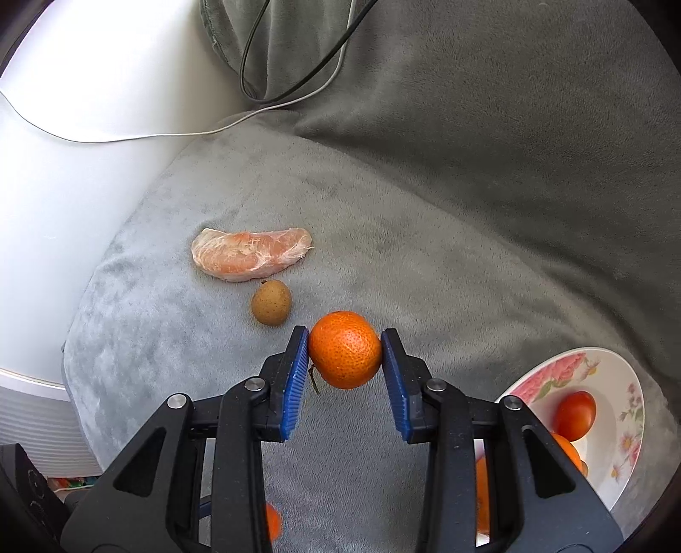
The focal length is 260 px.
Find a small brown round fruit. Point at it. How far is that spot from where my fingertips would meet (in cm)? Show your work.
Where the fingertips would meet: at (344, 340), depth ≈ 12.9 cm
Small brown round fruit: at (271, 303), depth ≈ 15.7 cm
Ahead = object depth - fingertip depth = 15.7 - 12.9 = 2.8 cm
Right of the fingertips ≈ -4.4 cm
Down from the fingertips ≈ -1.5 cm
Total distance = √(ahead² + right² + down²) = √(2.8² + (-4.4)² + (-1.5)²) = 5.4 cm
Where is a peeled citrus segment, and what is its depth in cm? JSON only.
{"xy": [249, 254], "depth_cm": 17.0}
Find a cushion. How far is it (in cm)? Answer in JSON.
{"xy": [383, 255], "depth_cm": 17.4}
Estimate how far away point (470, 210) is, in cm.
19.1
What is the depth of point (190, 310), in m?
0.188
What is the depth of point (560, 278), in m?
0.154
